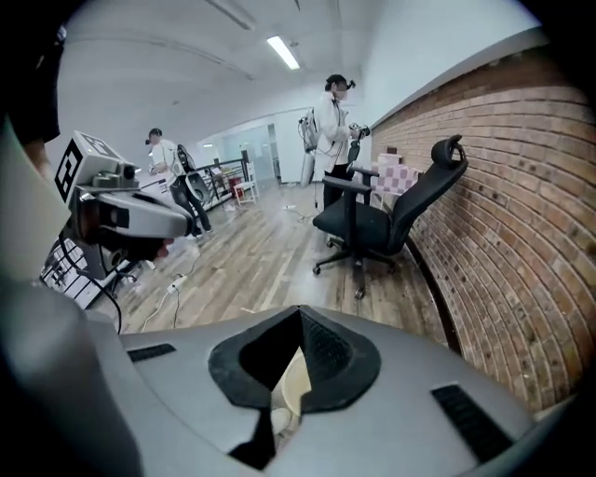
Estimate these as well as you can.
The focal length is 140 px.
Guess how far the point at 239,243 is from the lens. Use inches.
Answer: 64.7 in
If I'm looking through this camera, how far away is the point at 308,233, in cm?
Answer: 168.9 cm
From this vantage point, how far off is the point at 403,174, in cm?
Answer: 102.8 cm
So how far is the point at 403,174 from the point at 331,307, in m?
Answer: 1.265 m
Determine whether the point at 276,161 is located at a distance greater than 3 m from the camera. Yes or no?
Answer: Yes
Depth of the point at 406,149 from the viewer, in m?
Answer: 1.233 m
